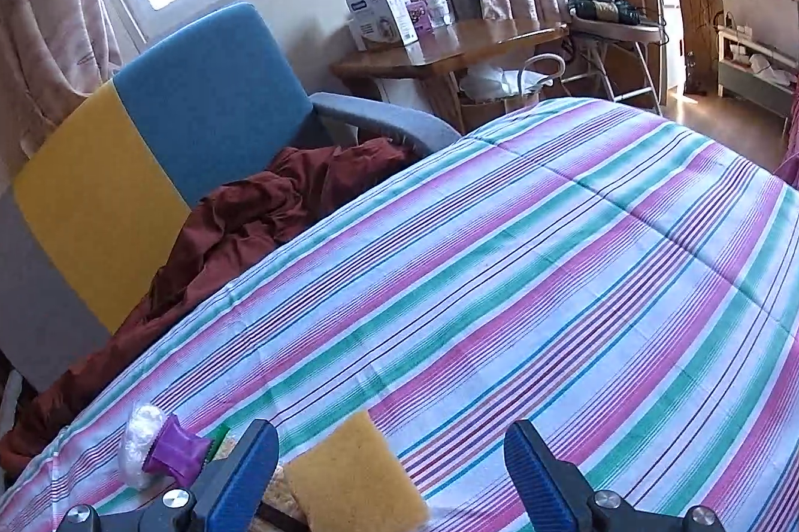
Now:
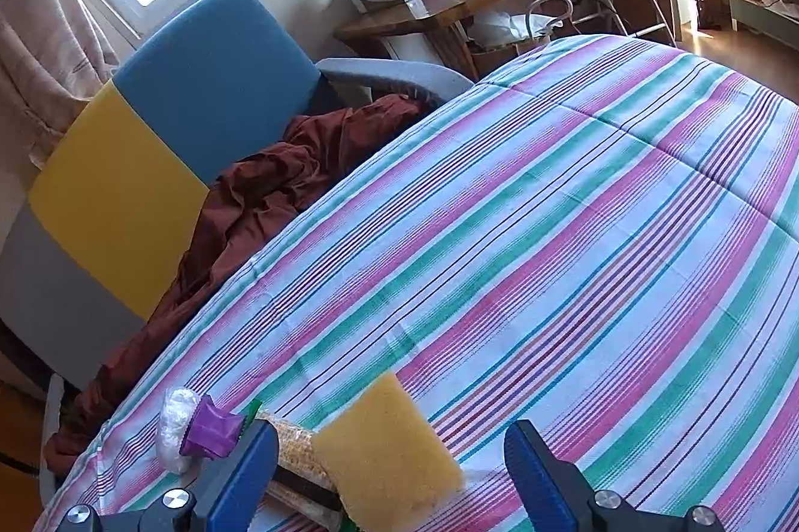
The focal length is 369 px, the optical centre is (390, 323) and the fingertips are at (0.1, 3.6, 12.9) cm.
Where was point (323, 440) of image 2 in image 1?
[295, 469]
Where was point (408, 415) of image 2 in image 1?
[380, 450]
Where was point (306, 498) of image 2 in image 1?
[271, 524]
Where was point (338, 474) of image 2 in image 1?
[309, 502]
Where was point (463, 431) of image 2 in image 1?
[429, 470]
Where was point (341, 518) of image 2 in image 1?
out of view
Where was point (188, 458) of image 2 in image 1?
[151, 475]
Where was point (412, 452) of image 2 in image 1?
[383, 485]
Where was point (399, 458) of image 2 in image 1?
[370, 490]
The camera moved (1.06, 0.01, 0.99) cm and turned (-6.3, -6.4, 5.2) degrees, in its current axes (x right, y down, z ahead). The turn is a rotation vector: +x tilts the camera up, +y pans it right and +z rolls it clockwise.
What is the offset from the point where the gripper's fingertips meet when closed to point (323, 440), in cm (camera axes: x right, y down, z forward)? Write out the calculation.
Match in image 1: (295, 469)
Lens distortion: too large to triangulate
Estimated depth ≈ 16.7 cm
Right of the camera ≈ -3.2 cm
Down from the camera ≈ 5.6 cm
From the fingertips = (right, down, depth) − fingertips = (-3.2, 5.6, 16.7) − (0.1, 3.6, 12.9) = (-3.3, 2.0, 3.8) cm
If I closed now, would that point be between the fingertips? no
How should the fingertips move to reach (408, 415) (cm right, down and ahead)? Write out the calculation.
Match in image 1: (380, 450)
Lens distortion: small
Without the rotation = (380, 450) rotated by (6.3, 6.4, -5.2) degrees = (430, 405)
Shift in x = 430 − 408 = 22 px
Pixels from centre = 430 − 390 = 40 px
Depth = (focal length × move right − pixels from centre × move ahead) / shift = (369 × 1.06 − 40 × 0.99) / 22 = (391.14 − 39.6) / 22 = 351.54 / 22 = 16.0 cm
Right of the camera = (x − centre x) × depth / focal length = (408 − 390) × 16.0 / 369 = 0.8 cm
Down from the camera = (y − centre y) × depth / focal length = (415 − 323) × 16.0 / 369 = 4.0 cm
From the fingertips = (right, down, depth) − fingertips = (0.8, 4.0, 16.0) − (0.1, 3.6, 12.9) = (0.7, 0.4, 3.1) cm
If I closed now, would that point be between the fingertips? no
